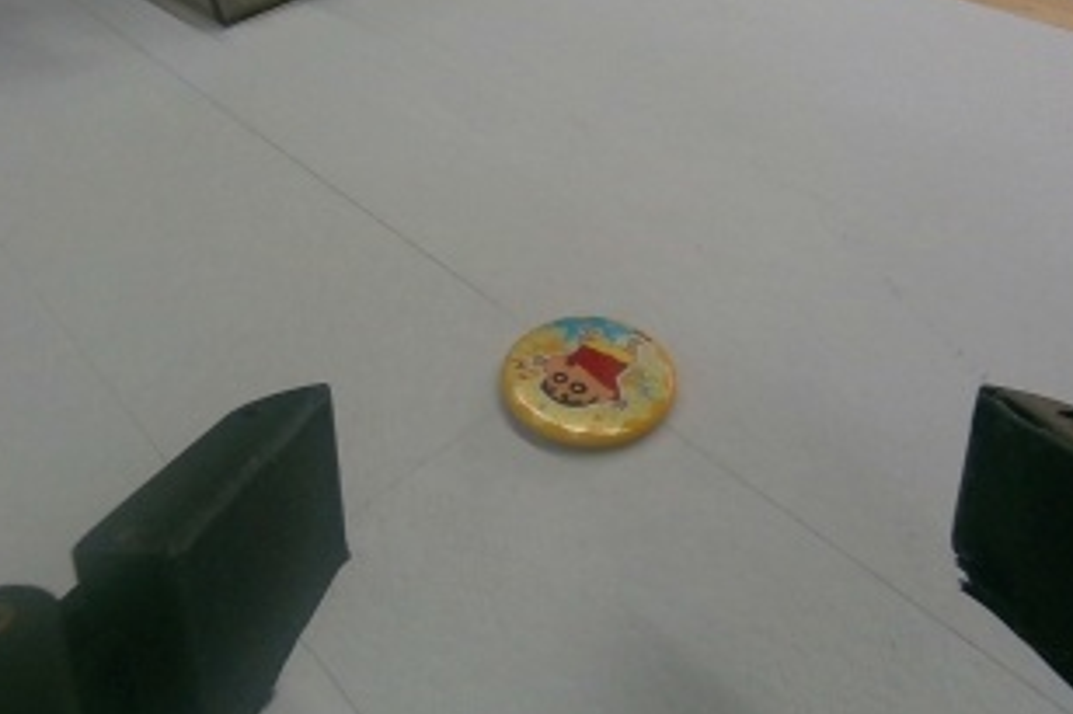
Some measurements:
Q1. Could you tell me the width of the round cartoon badge at (590, 370)? No need to be exact.
A1. About 43 millimetres

Q2. What's the distance from my viewpoint to the round cartoon badge at (590, 370)? No need to be exact.
A2. About 191 millimetres

